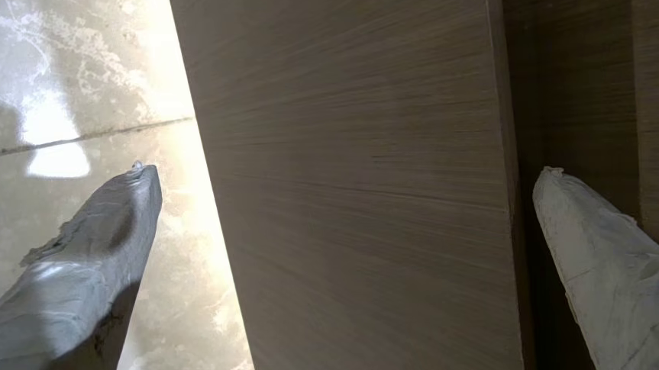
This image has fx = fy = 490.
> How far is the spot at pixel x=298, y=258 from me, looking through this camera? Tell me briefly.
Roughly 24.0cm.
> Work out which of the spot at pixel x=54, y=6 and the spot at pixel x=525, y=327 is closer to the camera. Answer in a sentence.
It's the spot at pixel x=525, y=327.
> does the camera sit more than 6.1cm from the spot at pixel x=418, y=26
Yes.
